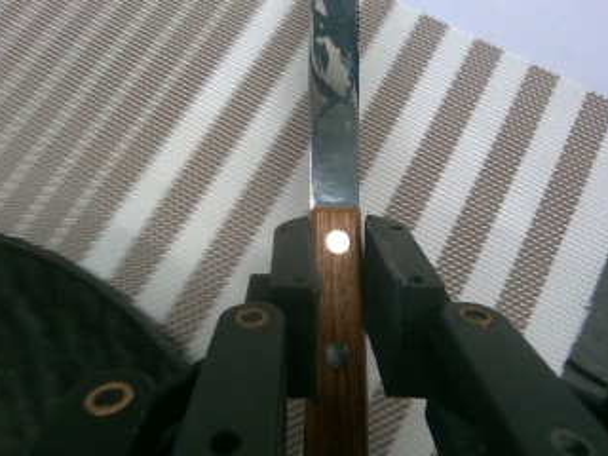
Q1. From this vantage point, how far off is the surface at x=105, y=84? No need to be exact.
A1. 6 inches

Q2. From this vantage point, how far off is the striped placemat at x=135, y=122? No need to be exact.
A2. 6 inches

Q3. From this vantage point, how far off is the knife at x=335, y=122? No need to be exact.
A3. 4 inches

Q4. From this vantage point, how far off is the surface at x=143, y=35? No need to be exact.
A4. 6 inches

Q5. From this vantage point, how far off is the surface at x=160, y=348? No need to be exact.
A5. 4 inches

